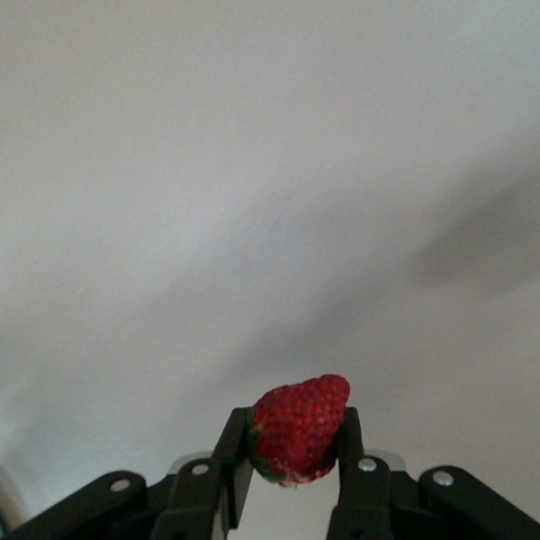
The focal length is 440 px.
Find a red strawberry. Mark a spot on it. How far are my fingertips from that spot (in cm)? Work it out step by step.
Where the fingertips would meet: at (294, 430), depth ≈ 16.4 cm
Red strawberry: at (294, 422), depth ≈ 13.5 cm
Ahead = object depth - fingertip depth = 13.5 - 16.4 = -2.9 cm
Right of the fingertips ≈ 0.2 cm
Down from the fingertips ≈ -1.3 cm
Total distance = √(ahead² + right² + down²) = √((-2.9)² + 0.2² + (-1.3)²) = 3.2 cm
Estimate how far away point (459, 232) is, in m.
0.219
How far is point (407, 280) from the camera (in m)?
0.235
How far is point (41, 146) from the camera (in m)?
0.278
